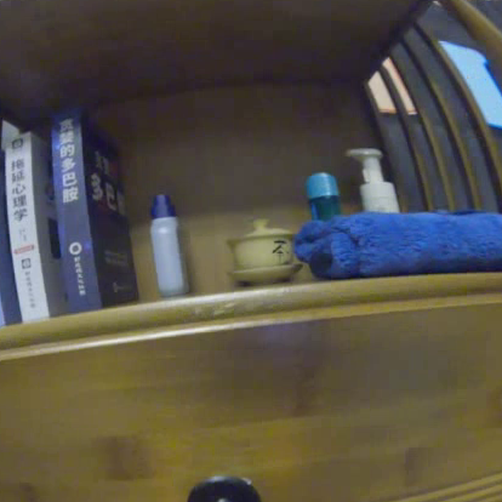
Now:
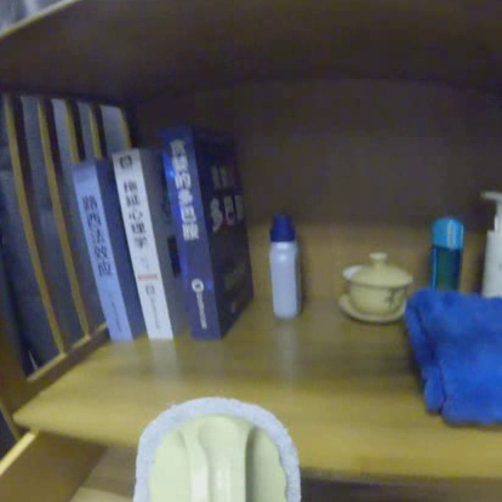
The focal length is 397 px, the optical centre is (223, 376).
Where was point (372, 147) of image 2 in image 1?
[242, 141]
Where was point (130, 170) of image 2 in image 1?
[20, 150]
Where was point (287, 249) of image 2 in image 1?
[168, 223]
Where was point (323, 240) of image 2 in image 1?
[204, 230]
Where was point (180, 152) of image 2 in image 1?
[68, 128]
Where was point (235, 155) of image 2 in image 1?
[119, 156]
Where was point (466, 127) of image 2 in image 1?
[326, 116]
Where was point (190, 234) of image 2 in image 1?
[70, 197]
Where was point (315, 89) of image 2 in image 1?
[190, 100]
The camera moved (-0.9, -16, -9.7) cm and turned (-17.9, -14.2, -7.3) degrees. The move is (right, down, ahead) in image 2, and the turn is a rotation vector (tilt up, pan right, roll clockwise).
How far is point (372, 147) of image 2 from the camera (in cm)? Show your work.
Same point in image 1: (242, 141)
Lens distortion: too large to triangulate
Depth by eye ≈ 41.2 cm
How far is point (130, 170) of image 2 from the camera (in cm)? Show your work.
Same point in image 1: (20, 150)
Lens distortion: too large to triangulate
Depth by eye ≈ 36.5 cm
